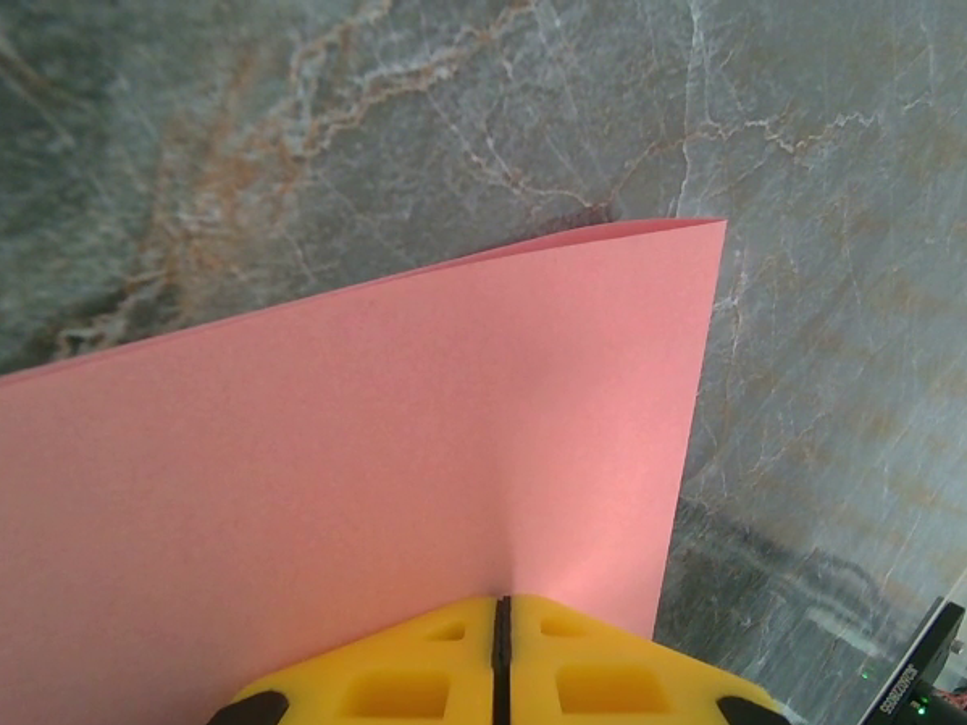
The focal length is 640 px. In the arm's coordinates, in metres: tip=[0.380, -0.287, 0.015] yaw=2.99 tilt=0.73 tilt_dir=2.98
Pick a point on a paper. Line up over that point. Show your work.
Paper: at (228, 499)
Spot straight below the gripper: (494, 620)
Offset right in the image ≈ -0.032 m
Offset up in the image ≈ 0.039 m
Image right, in the arm's axes = (cos(yaw), sin(yaw)) = (cos(2.99), sin(2.99)) = (-0.989, 0.151)
Image up, in the arm's axes = (-sin(yaw), cos(yaw)) = (-0.151, -0.989)
Move = offset right × image right + offset up × image up = -0.032 × (-0.989, 0.151) + 0.039 × (-0.151, -0.989) = (0.026, -0.043) m
New position = tip + move = (0.380, -0.287) + (0.026, -0.043) = (0.406, -0.330) m
Distance to move = √(0.026² + (-0.043)²) = 0.050 m
Already lined up (within 0.02 m)? 0.050 ≥ 0.02, so no
